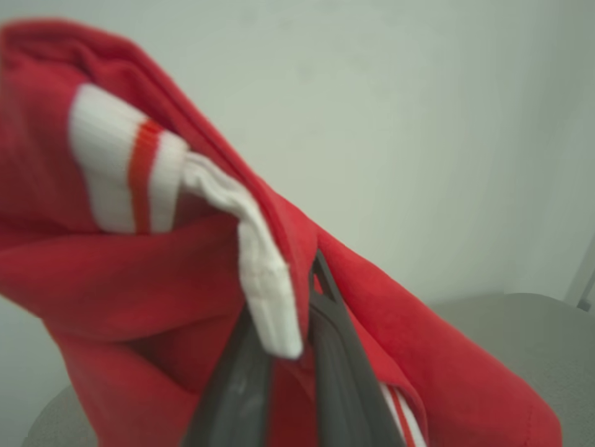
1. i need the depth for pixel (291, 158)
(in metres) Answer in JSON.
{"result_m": 0.393}
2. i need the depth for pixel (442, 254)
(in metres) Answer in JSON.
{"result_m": 0.557}
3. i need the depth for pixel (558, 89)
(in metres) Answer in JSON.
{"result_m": 0.507}
